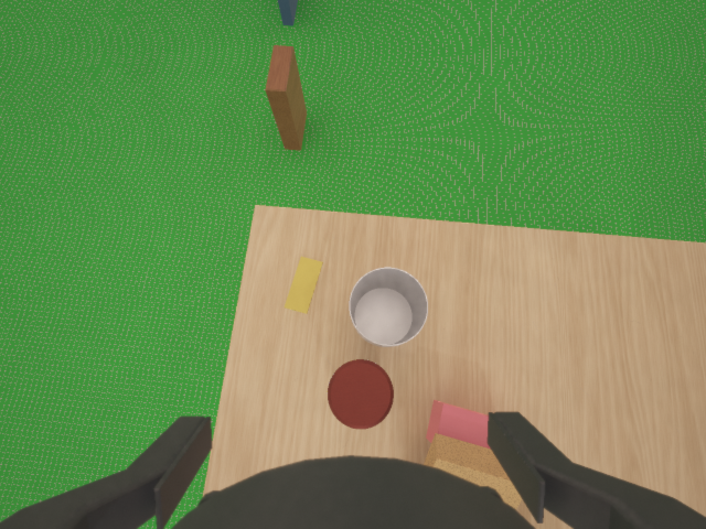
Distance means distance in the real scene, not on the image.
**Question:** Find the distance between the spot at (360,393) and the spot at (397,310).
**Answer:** 16 cm

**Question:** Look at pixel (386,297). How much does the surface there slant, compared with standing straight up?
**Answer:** 90°

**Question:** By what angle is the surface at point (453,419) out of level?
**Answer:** 0°

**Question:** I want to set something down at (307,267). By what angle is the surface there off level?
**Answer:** 0°

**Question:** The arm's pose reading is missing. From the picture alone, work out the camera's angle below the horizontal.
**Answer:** 75°

